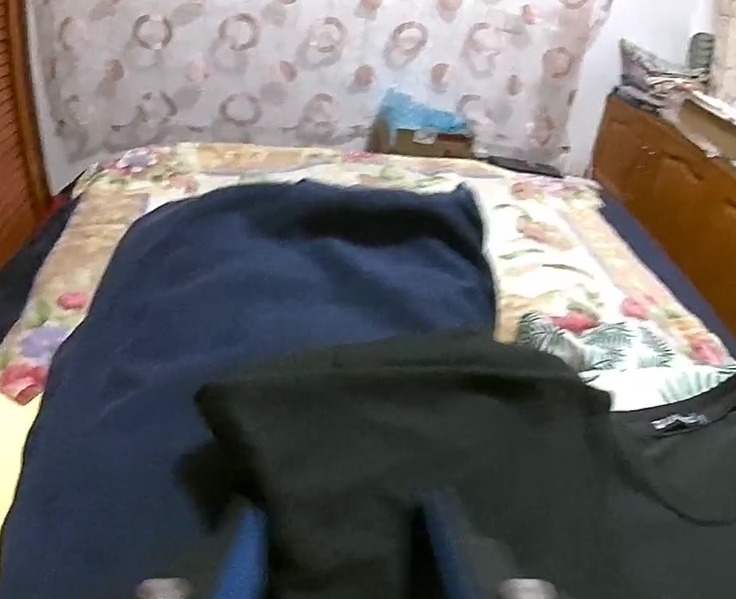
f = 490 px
**Question:** Need depth of the black cotton T-shirt located at <516, 520> from the camera.
**Answer:** 0.126 m

**Question:** Quick one: the point at <566, 217> nearer the lens than the point at <346, 560>?
**Answer:** no

**Question:** Which has the lower depth value, the point at <558, 156> or the point at <458, 236>?
**Answer:** the point at <458, 236>

**Question:** If you stretched a string from the black cotton T-shirt located at <516, 520> straight to the point at <118, 218>, how long would it be?
**Answer:** 0.848 m

**Question:** Where along the depth axis is the point at <668, 162>, counting from the camera?
**Answer:** 1.507 m

**Question:** What is the distance between the point at <458, 236> and the point at <558, 156>, measured point to point?
**Answer:** 2.027 m

**Question:** Is it the point at <8, 460> or the point at <118, 218> that's closer to the camera?
**Answer:** the point at <8, 460>

**Question:** How distant is the point at <566, 217> from the point at <8, 460>?
**Answer:** 1.185 m

